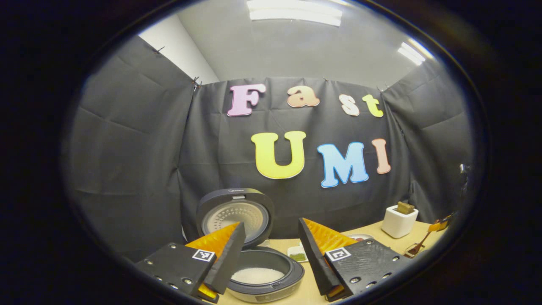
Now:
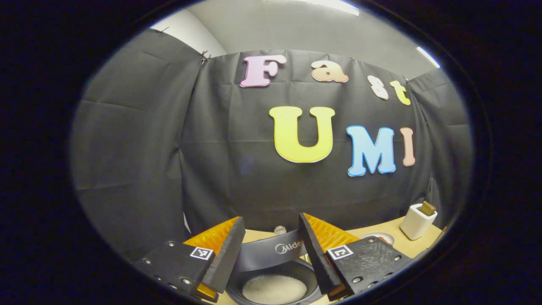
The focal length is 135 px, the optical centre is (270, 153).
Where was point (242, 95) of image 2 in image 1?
[229, 123]
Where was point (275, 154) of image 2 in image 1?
[256, 172]
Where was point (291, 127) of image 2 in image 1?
[269, 150]
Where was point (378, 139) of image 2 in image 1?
[348, 153]
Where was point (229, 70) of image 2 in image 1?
[218, 99]
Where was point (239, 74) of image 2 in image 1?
[226, 104]
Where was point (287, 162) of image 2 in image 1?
[267, 179]
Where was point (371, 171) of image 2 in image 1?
[344, 182]
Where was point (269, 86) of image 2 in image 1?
[251, 114]
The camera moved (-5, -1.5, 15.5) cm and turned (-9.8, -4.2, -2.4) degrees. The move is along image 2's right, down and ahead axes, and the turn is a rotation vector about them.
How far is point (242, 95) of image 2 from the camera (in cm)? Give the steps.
In image 1: (229, 123)
Lens distortion: too large to triangulate
Depth: about 74.5 cm
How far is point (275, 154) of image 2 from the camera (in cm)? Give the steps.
In image 1: (256, 172)
Lens distortion: small
With the camera's turn undone = (256, 172) rotated by (9.8, 4.2, 2.4) degrees = (266, 148)
Parallax in x = 266 - 275 = -9 px, too small to triangulate
Depth: about 67.8 cm
